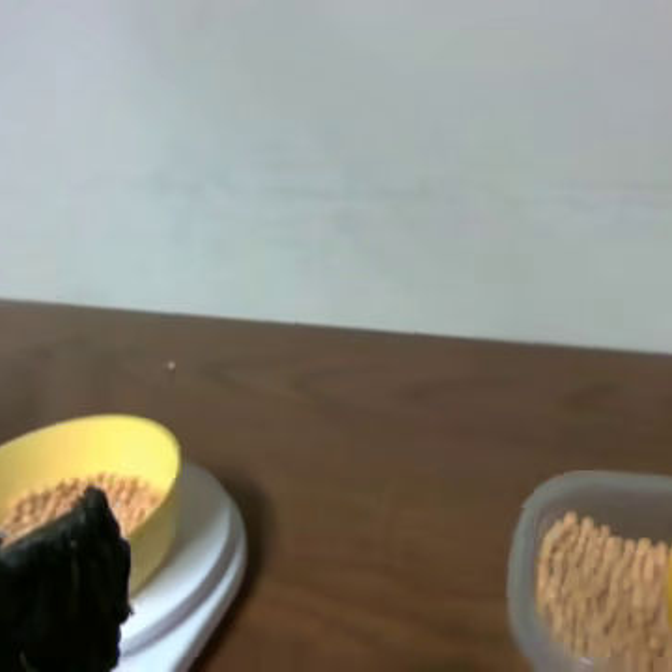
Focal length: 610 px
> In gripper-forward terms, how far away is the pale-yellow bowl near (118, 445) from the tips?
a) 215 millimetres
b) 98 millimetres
a)
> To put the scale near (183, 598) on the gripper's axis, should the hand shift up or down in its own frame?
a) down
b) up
a)
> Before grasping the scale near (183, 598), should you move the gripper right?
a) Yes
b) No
b)
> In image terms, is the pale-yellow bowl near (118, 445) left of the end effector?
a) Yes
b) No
a)
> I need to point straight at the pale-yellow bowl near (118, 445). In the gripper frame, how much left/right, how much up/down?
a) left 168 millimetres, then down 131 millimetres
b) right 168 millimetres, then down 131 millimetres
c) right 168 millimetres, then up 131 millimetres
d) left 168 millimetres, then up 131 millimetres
a)
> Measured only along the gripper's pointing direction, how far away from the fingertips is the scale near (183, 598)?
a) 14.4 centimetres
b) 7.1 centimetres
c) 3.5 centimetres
a)
